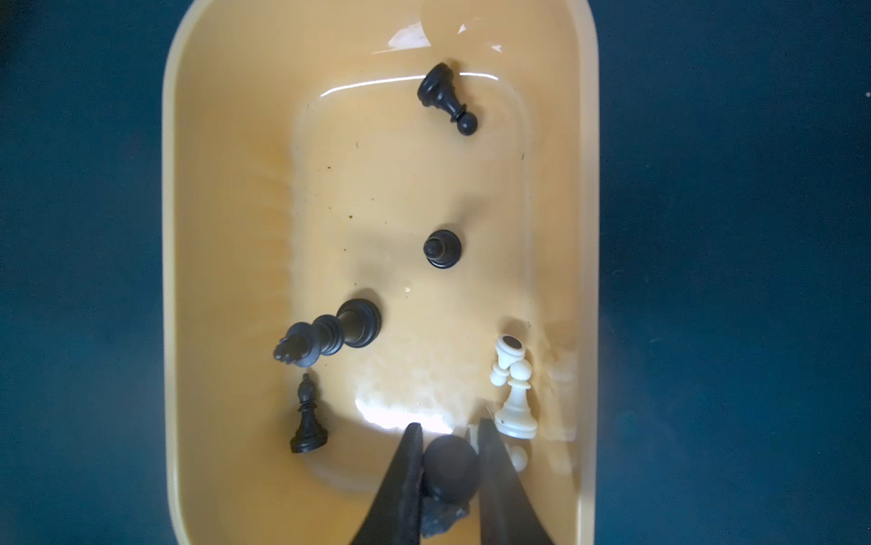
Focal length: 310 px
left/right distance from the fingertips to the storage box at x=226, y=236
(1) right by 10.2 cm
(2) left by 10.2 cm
(2)
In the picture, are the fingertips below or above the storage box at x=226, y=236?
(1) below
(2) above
(1)
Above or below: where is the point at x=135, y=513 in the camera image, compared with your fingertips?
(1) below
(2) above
(1)
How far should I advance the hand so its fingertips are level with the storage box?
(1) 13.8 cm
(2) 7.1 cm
(2)
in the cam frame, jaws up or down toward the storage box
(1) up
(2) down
(1)
